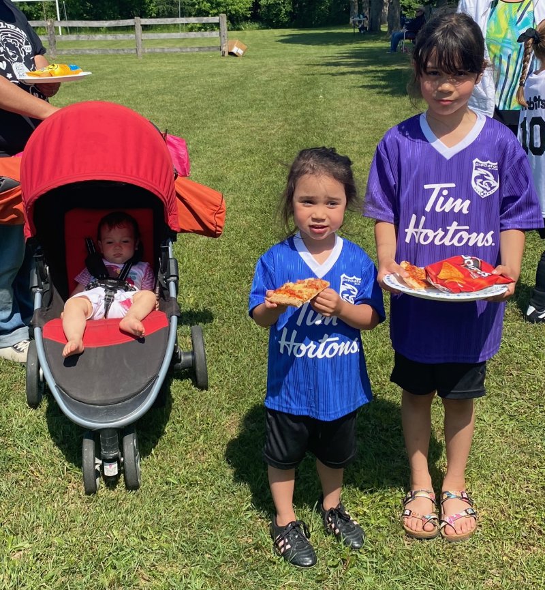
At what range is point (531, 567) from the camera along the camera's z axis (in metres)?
2.60

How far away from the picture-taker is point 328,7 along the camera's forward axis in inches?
1902

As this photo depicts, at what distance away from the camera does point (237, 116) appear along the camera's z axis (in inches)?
480

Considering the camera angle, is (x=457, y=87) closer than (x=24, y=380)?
Yes

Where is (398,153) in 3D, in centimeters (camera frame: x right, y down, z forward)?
(50, -56, 241)

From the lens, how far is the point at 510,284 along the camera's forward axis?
2.18 meters

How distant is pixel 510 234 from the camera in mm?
2414

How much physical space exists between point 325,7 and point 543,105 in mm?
49182

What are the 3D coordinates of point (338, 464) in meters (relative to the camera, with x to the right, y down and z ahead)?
(0.28, 0.73, 2.59)

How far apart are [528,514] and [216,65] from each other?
20672mm

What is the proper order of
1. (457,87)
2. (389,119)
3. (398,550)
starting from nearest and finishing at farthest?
(457,87), (398,550), (389,119)

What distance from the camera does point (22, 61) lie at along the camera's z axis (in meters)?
3.83

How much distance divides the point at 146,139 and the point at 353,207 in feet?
5.14

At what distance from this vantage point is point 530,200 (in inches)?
93.7

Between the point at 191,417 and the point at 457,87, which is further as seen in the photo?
the point at 191,417

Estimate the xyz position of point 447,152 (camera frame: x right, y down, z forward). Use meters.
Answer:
(0.68, -0.55, 2.34)

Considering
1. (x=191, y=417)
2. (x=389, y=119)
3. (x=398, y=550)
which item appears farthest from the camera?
(x=389, y=119)

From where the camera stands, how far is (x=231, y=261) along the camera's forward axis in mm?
5680

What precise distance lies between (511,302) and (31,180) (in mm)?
3640

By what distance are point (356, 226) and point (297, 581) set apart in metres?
4.19

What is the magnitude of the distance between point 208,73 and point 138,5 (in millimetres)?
29308

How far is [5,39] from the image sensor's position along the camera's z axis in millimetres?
3695

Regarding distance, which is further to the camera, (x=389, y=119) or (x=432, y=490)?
(x=389, y=119)
